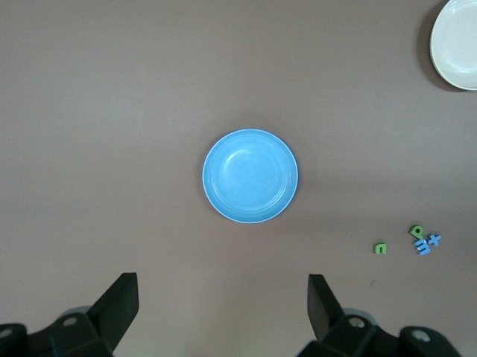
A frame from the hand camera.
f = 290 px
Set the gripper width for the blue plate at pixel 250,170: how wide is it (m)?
Approximately 0.20 m

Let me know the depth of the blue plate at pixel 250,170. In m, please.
Approximately 0.63 m

